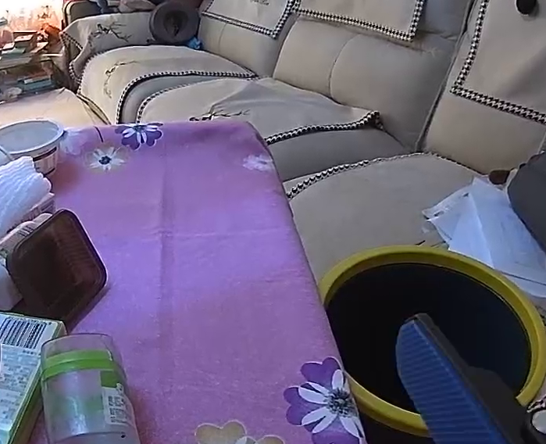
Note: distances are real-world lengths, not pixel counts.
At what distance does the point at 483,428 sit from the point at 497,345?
0.44 m

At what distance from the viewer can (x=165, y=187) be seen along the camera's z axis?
0.49 meters

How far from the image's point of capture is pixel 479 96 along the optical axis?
1.15m

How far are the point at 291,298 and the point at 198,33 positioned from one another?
2.10 metres

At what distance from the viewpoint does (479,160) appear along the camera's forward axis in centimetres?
116.8

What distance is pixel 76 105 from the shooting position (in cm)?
219.3

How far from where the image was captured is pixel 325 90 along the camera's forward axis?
1573 millimetres

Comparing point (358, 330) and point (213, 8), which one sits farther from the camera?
point (213, 8)

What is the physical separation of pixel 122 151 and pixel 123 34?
1781 mm

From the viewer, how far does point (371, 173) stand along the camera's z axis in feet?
3.46

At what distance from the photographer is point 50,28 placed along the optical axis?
8.289ft

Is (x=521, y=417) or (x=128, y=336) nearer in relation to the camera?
(x=521, y=417)

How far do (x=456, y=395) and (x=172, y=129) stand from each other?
0.53 m

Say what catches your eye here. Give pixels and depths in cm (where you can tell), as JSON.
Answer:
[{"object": "clear plastic cup", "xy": [89, 406]}, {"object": "yellow-rimmed dark bin", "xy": [437, 262], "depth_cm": 49.8}, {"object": "desk", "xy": [202, 270], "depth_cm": 38.7}]

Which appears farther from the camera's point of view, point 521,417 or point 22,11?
point 22,11

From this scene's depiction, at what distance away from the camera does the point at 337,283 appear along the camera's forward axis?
1.502 feet

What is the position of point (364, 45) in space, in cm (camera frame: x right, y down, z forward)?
(30.6, -55.4, 145.0)

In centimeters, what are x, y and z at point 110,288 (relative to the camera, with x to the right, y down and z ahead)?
(-12.6, 5.3, 35.9)
